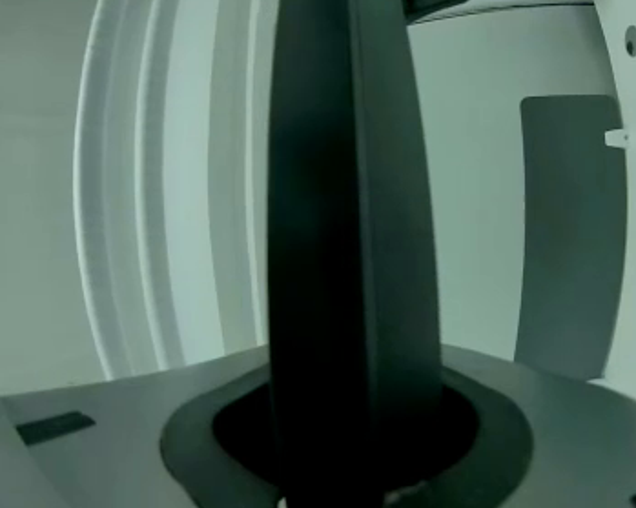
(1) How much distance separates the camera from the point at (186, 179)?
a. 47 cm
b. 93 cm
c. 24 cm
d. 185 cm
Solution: b.
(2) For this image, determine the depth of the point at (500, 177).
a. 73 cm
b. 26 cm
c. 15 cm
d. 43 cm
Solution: a.
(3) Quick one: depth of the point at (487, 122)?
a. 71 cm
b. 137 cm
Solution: a.
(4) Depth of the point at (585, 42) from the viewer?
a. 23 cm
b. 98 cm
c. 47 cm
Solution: c.
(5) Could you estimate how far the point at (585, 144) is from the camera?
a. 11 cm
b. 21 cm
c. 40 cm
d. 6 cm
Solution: c.
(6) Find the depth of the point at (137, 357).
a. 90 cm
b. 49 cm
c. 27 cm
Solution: a.
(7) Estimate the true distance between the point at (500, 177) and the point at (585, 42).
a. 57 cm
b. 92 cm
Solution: a.
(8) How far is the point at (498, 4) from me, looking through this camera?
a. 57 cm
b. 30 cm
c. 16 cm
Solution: a.
